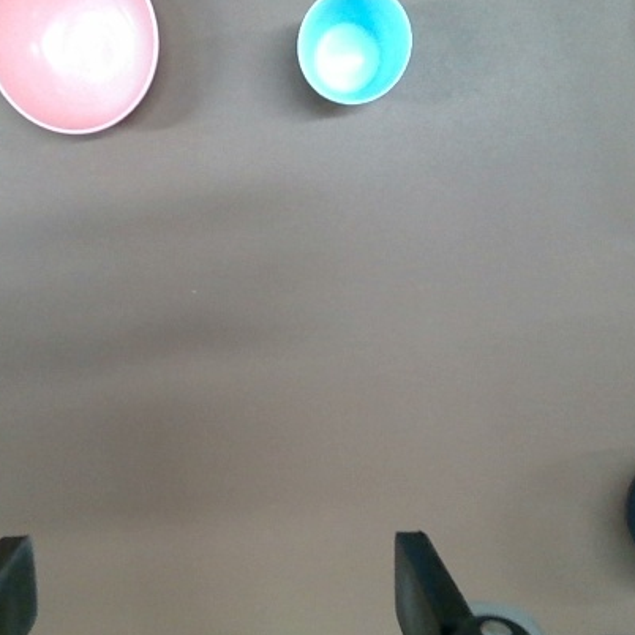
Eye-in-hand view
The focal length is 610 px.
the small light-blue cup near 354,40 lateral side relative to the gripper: right
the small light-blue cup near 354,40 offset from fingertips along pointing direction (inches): 13.8
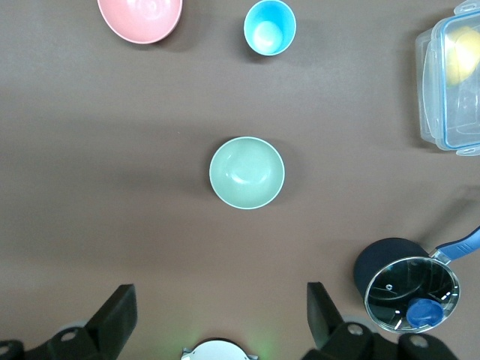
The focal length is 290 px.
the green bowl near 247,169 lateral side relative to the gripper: right
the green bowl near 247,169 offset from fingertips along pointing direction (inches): 16.3
